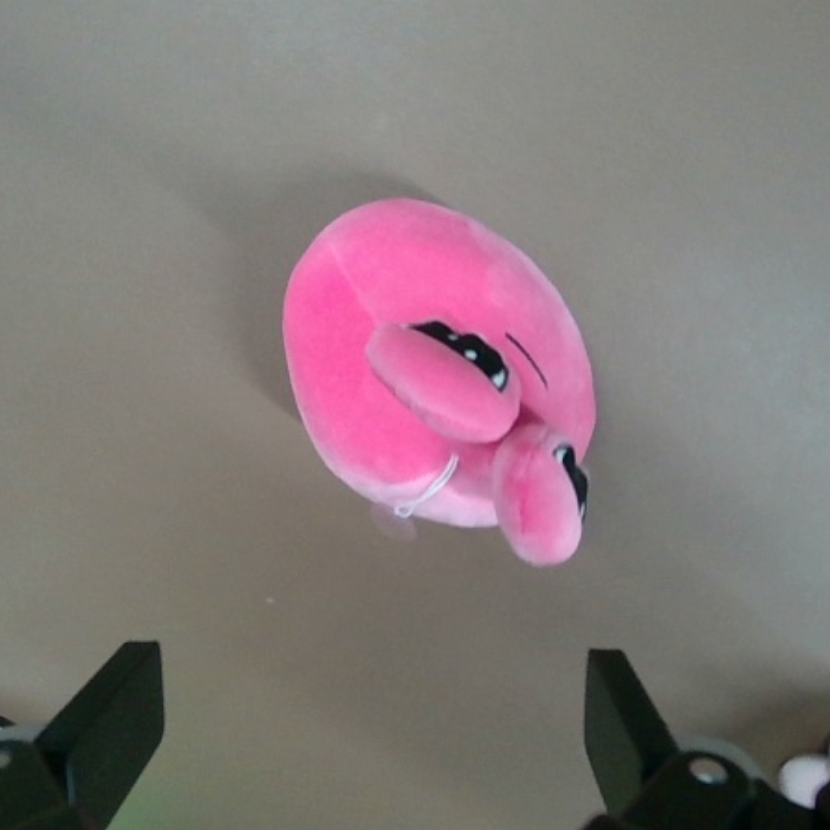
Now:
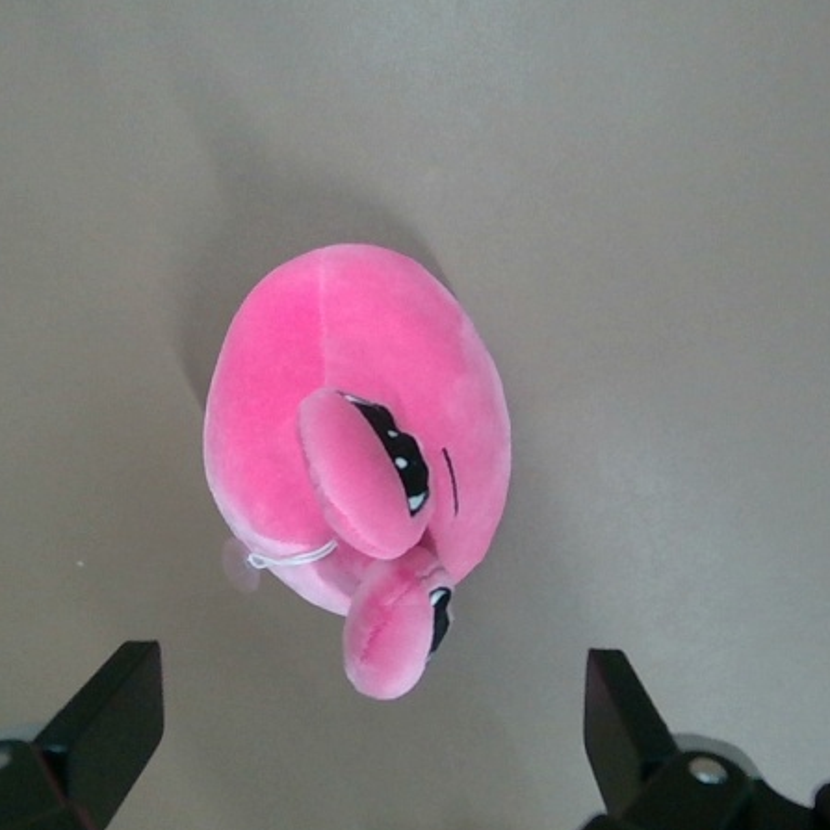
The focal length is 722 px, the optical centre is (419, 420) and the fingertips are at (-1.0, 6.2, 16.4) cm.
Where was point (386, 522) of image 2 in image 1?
[480, 404]
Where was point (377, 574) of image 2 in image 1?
[501, 460]
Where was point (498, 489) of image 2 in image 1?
[575, 351]
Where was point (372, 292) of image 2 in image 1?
[381, 240]
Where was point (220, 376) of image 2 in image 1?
[295, 376]
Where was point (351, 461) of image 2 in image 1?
[426, 366]
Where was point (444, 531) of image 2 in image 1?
[544, 405]
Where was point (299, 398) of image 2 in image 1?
[364, 348]
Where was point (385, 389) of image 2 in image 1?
[430, 308]
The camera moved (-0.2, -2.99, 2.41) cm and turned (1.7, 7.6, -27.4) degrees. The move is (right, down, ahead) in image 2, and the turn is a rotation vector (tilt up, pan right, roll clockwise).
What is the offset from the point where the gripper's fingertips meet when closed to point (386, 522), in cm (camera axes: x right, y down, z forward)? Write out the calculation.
Match in image 1: (480, 404)
Lens distortion: small
Without the rotation = (480, 404) rotated by (-1.7, -7.6, 27.4) degrees = (383, 432)
Shift in y = 432 − 522 = -90 px
Pixels from centre = 432 − 420 = 12 px
Depth = (focal length × move down − pixels from centre × move ahead) ÷ shift = (722 × (-2.99) − 12 × 2.41) ÷ (-90) = (-2158.78 − 28.92) ÷ (-90) = -2187.7 ÷ (-90) = 24.3 cm
Right of the camera = (x − centre x) × depth ÷ focal length = (386 − 419) × 24.3 ÷ 722 = -1.1 cm
Down from the camera = (y − centre y) × depth ÷ focal length = (522 − 420) × 24.3 ÷ 722 = 3.4 cm
Offset = (right, down, depth) − fingertips = (-1.1, 3.4, 24.3) − (-1.0, 6.2, 16.4) = (-0.1, -2.8, 7.9) cm
Is that point where the fingertips would close? no
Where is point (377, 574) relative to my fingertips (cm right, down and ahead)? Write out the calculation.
Match in image 1: (501, 460)
Lens distortion: small
Without the rotation = (501, 460) rotated by (-1.7, -7.6, 27.4) degrees = (376, 491)
Shift in y = 491 − 574 = -83 px
Pixels from centre = 491 − 420 = 71 px
Depth = (focal length × move down − pixels from centre × move ahead) ÷ shift = (722 × (-2.99) − 71 × 2.41) ÷ (-83) = (-2158.78 − 171.11) ÷ (-83) = -2329.89 ÷ (-83) = 28.1 cm
Right of the camera = (x − centre x) × depth ÷ focal length = (377 − 419) × 28.1 ÷ 722 = -1.6 cm
Down from the camera = (y − centre y) × depth ÷ focal length = (574 − 420) × 28.1 ÷ 722 = 6.0 cm
Offset = (right, down, depth) − fingertips = (-1.6, 6.0, 28.1) − (-1.0, 6.2, 16.4) = (-0.6, -0.2, 11.7) cm
Is that point where the fingertips would close? no
